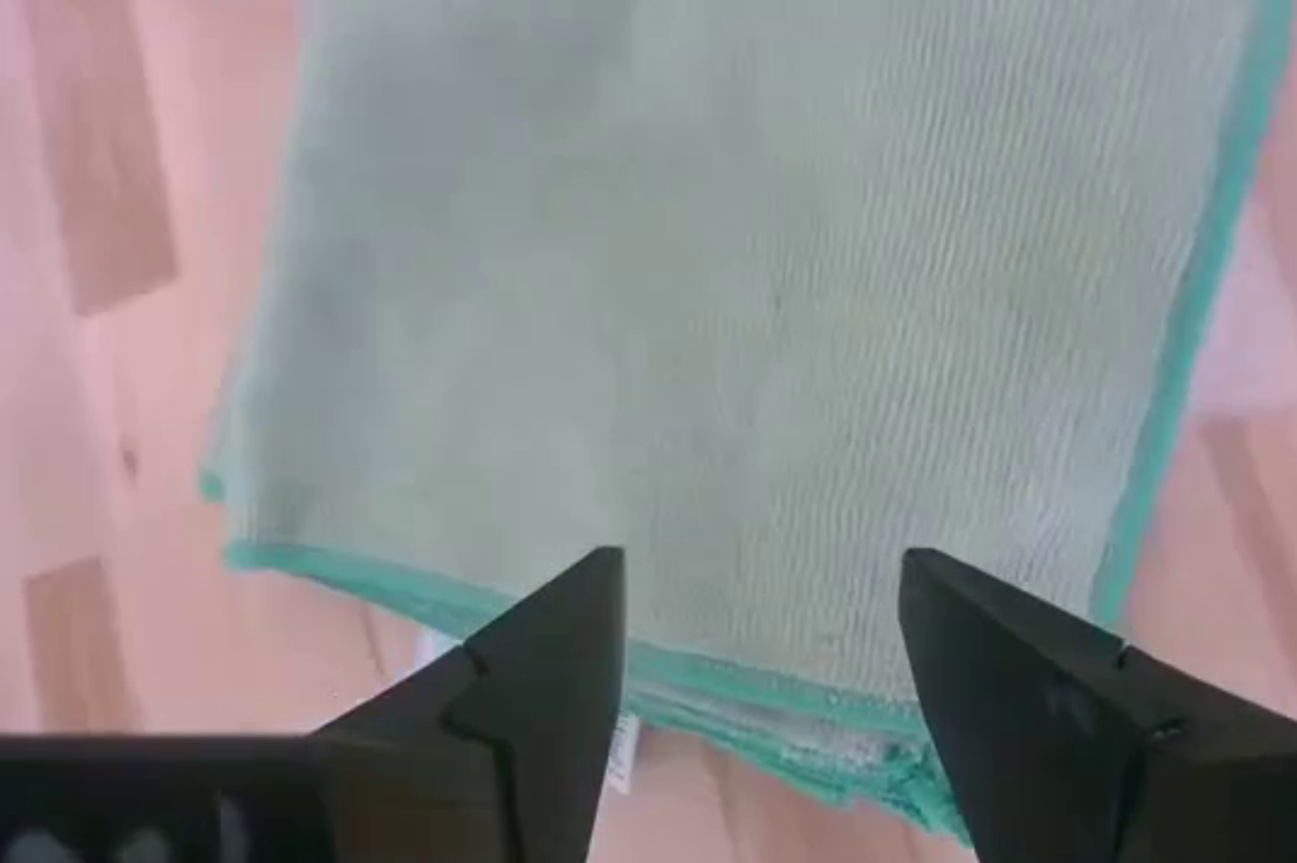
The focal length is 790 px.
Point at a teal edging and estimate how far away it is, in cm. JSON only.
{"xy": [1264, 61], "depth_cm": 14.8}
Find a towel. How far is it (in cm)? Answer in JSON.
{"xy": [743, 267], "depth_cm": 17.9}
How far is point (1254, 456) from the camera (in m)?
0.146
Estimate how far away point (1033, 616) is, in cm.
8.1
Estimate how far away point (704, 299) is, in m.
0.181
